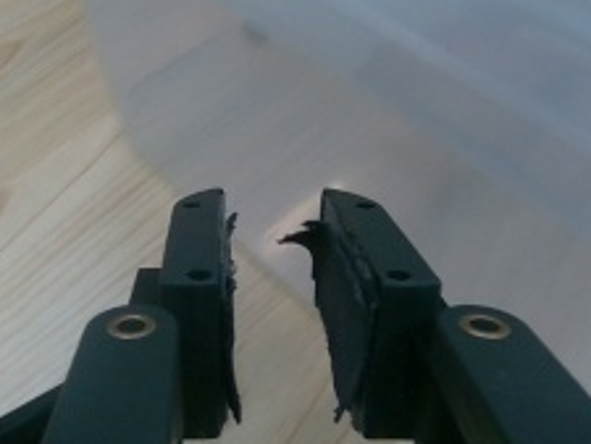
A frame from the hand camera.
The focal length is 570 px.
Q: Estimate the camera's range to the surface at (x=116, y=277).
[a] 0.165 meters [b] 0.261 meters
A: a
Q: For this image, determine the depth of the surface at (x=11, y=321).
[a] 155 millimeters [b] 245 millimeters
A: a
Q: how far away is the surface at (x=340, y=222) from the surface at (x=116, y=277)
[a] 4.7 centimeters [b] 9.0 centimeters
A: b
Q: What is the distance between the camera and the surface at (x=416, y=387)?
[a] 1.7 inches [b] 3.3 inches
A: b
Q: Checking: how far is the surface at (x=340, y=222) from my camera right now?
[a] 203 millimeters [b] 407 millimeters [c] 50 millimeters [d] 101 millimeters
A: d
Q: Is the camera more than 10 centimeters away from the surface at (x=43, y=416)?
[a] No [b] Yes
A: a
